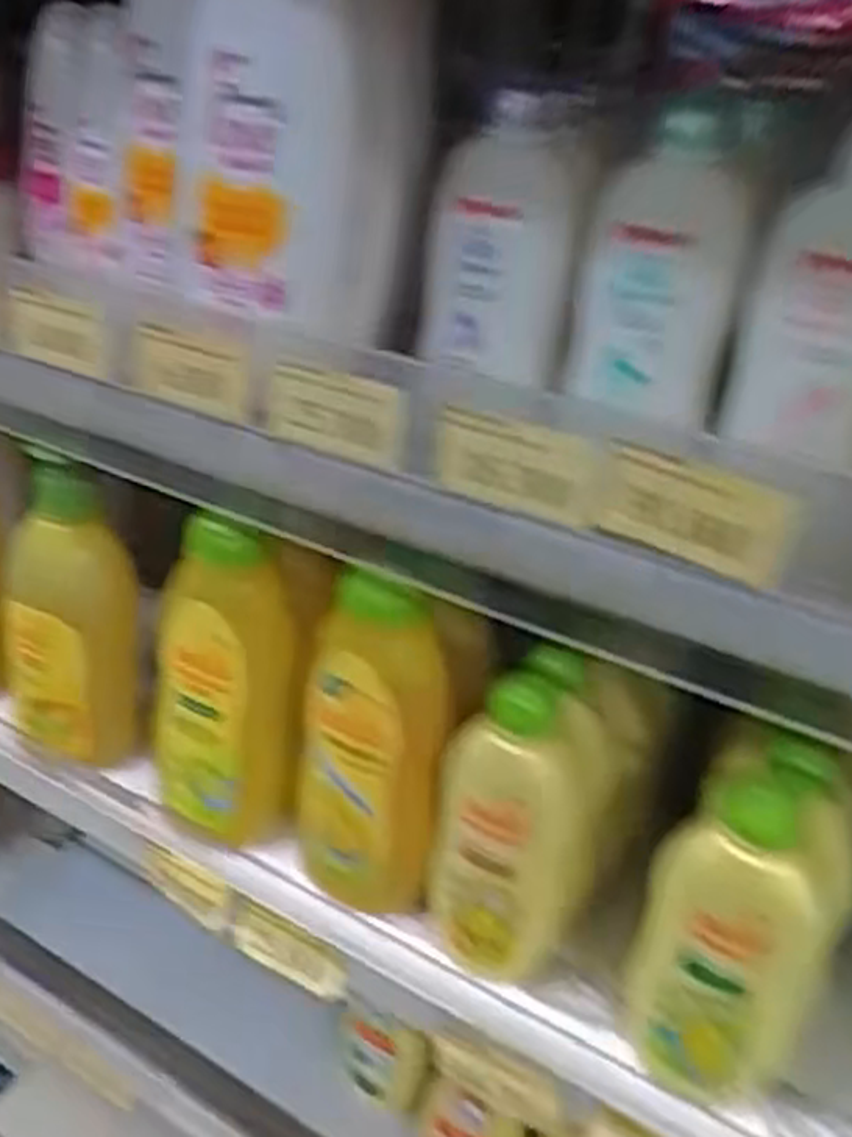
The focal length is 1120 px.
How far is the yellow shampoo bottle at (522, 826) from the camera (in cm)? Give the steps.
Edges: (536, 674), (498, 981)
Physical size ≈ 12.0 cm
Size in pixels = sqrt((536 - 498)^2 + (981 - 674)^2) = 309 px
Distance = focal length * physical size / size in pixels = 1120 * 12.0 / 309 = 43.5 cm
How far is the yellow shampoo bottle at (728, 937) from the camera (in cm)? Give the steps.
Edges: (778, 780), (695, 1099)
Physical size ≈ 11.3 cm
Size in pixels = sqrt((778 - 695)^2 + (1099 - 780)^2) = 330 px
Distance = focal length * physical size / size in pixels = 1120 * 11.3 / 330 = 38.4 cm
